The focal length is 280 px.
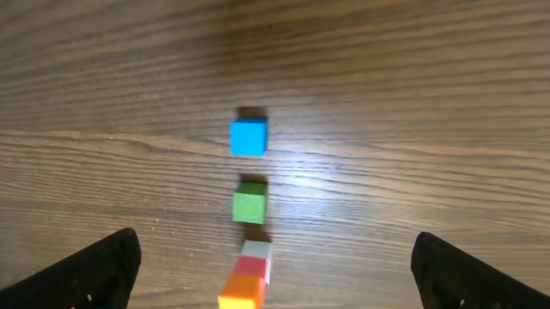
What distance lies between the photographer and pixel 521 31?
205 millimetres

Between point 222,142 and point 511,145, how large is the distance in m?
0.24

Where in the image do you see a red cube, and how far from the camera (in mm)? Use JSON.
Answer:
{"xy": [249, 266], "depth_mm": 230}

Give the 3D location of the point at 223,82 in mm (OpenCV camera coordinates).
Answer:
(-43, -63, 238)

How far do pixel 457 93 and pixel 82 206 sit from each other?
14.06 inches

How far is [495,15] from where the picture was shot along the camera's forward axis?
0.20m

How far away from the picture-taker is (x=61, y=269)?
0.07m

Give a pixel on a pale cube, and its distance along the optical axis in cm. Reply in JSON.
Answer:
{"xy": [256, 250], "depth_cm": 25.6}

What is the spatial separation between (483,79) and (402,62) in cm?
6.3

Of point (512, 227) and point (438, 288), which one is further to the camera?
point (512, 227)

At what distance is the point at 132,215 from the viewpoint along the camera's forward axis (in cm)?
27.7

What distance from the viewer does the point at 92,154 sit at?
0.27 m

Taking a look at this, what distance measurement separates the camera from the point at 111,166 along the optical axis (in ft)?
0.88

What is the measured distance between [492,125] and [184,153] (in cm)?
25.9

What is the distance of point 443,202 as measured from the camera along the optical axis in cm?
24.3

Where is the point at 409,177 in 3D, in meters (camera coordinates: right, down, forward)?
(0.116, 0.017, 0.240)

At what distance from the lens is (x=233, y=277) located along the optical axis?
216 mm

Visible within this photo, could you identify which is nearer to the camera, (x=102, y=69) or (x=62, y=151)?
(x=102, y=69)

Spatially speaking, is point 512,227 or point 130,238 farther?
point 512,227

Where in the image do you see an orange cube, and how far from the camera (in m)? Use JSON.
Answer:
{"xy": [241, 291], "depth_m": 0.203}
